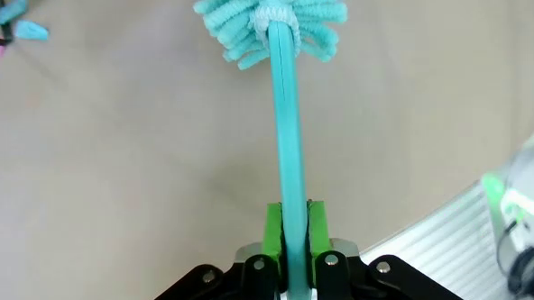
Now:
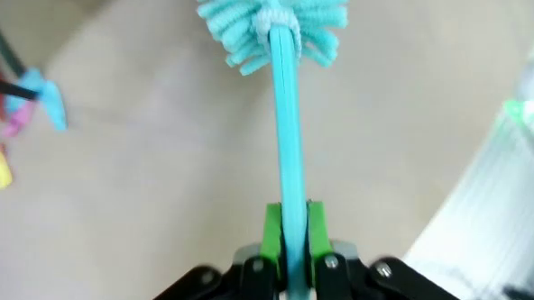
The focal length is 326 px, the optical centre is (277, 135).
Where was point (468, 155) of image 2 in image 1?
[388, 225]
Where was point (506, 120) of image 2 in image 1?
[482, 196]
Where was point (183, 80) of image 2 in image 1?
[123, 59]
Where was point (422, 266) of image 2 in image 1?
hidden
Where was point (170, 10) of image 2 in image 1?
out of view
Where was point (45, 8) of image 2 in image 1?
out of view
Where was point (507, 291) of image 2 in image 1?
out of view
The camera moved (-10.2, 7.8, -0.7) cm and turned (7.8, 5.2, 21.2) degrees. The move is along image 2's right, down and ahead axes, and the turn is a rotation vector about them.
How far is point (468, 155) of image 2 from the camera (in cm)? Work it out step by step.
Match in image 1: (388, 225)
Lens distortion: too large to triangulate
Depth by eye: about 35.5 cm
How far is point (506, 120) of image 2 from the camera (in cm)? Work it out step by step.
Match in image 1: (482, 196)
Lens distortion: too large to triangulate
Depth by eye: about 55.5 cm
